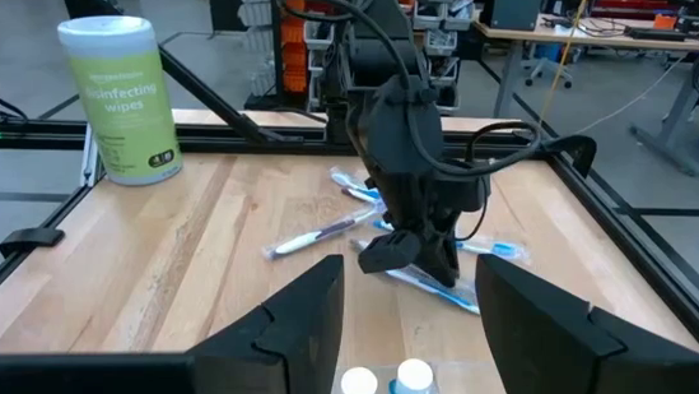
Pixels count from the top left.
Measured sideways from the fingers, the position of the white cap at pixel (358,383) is 1.8cm to the left.
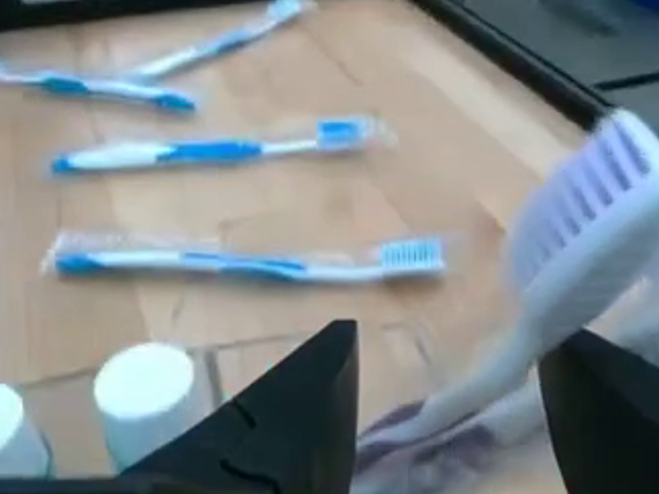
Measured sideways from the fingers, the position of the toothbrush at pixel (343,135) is 3.7cm to the left.
